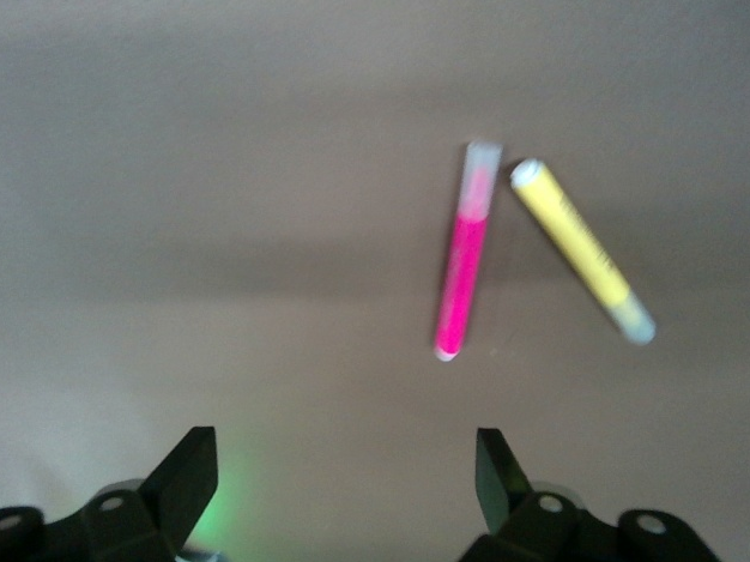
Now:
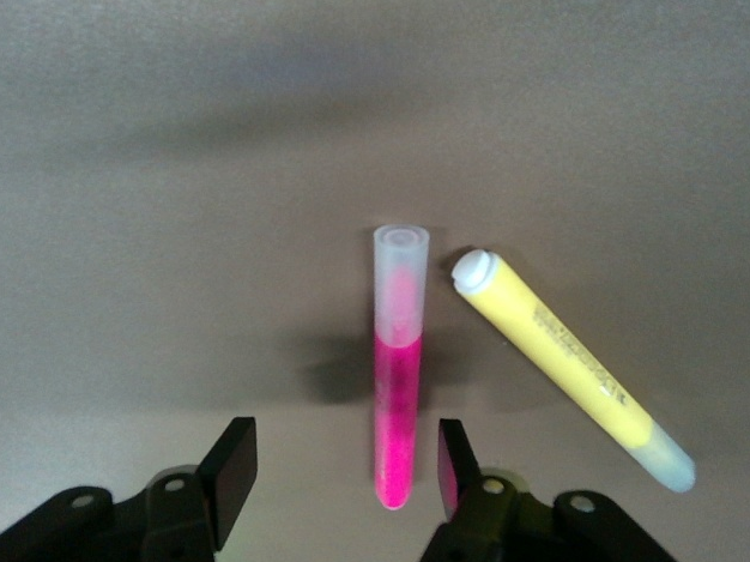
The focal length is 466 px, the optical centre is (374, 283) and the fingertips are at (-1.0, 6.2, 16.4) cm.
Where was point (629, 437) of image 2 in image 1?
[609, 299]
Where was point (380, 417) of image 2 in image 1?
[451, 279]
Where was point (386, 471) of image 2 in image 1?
[448, 322]
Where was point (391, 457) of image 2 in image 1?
[454, 311]
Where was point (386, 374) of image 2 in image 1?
[461, 242]
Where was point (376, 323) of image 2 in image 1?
[459, 206]
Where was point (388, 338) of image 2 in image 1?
[467, 215]
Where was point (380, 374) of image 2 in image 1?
[457, 243]
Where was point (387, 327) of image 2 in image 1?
[467, 208]
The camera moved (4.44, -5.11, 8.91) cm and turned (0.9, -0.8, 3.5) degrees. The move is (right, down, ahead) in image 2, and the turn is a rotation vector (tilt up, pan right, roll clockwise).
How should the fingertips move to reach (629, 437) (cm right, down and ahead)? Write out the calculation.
Match in image 1: (609, 299)
Lens distortion: small
Without the rotation = (609, 299) rotated by (-0.9, 0.8, -3.5) degrees = (618, 292)
Disparity in y = 292 - 437 = -145 px
Pixels from centre = 292 - 283 = 9 px
Depth = (focal length * move down - pixels from centre * move ahead) / disparity = (466 * (-5.11) - 9 * 8.91) / (-145) = (-2381.26 - 80.19) / (-145) = -2461.45 / (-145) = 17.0 cm
Right of the camera = (x - centre x) * depth / focal length = (629 - 374) * 17.0 / 466 = 9.3 cm
Down from the camera = (y - centre y) * depth / focal length = (437 - 283) * 17.0 / 466 = 5.6 cm
From the fingertips = (right, down, depth) - fingertips = (9.3, 5.6, 17.0) - (-1.0, 6.2, 16.4) = (10.3, -0.6, 0.6) cm
Between the fingers? no
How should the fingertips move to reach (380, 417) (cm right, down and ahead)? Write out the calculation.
Match in image 1: (451, 279)
Lens distortion: small
Without the rotation = (451, 279) rotated by (-0.9, 0.8, -3.5) degrees = (458, 281)
Disparity in y = 281 - 417 = -136 px
Pixels from centre = 281 - 283 = -2 px
Depth = (focal length * move down - pixels from centre * move ahead) / disparity = (466 * (-5.11) - (-2) * 8.91) / (-136) = (-2381.26 - (-17.82)) / (-136) = -2363.44 / (-136) = 17.4 cm
Right of the camera = (x - centre x) * depth / focal length = (380 - 374) * 17.4 / 466 = 0.2 cm
Down from the camera = (y - centre y) * depth / focal length = (417 - 283) * 17.4 / 466 = 5.0 cm
From the fingertips = (right, down, depth) - fingertips = (0.2, 5.0, 17.4) - (-1.0, 6.2, 16.4) = (1.2, -1.2, 1.0) cm
Between the fingers? maybe
